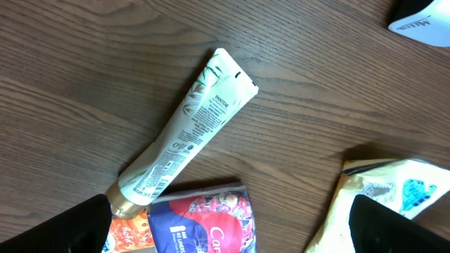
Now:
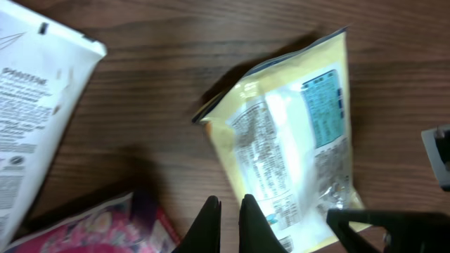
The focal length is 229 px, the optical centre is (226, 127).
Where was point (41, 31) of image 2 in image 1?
[236, 76]
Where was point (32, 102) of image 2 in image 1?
[216, 116]
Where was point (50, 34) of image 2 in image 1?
[239, 78]
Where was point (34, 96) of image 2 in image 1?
[219, 113]
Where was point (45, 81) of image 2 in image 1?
[227, 105]
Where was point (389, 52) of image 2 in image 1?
[426, 135]
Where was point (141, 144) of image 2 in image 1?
[252, 154]
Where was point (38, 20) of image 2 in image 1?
[237, 69]
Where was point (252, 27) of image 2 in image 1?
[347, 99]
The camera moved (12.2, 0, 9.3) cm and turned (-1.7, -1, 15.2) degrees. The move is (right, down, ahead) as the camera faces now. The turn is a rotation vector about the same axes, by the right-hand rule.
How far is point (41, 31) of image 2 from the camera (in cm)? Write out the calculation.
Match in image 1: (236, 76)
Lens distortion: small
Without the rotation = (236, 76) rotated by (1.7, 1, -15.2) degrees = (225, 67)
Disparity in x = 225 − 41 = 184 px
Pixels from centre = 225 − 226 = -1 px
Depth = (focal length × move right − pixels from centre × move ahead) / disparity = (229 × 12.2 − (-1) × 9.3) / 184 = (2793.8 − (-9.3)) / 184 = 2803.1 / 184 = 15.2 cm
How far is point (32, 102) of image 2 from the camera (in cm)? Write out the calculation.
Match in image 1: (216, 116)
Lens distortion: small
Without the rotation = (216, 116) rotated by (1.7, 1, -15.2) degrees = (217, 112)
Disparity in x = 217 − 32 = 185 px
Pixels from centre = 217 − 226 = -9 px
Depth = (focal length × move right − pixels from centre × move ahead) / disparity = (229 × 12.2 − (-9) × 9.3) / 185 = (2793.8 − (-83.7)) / 185 = 2877.5 / 185 = 15.6 cm
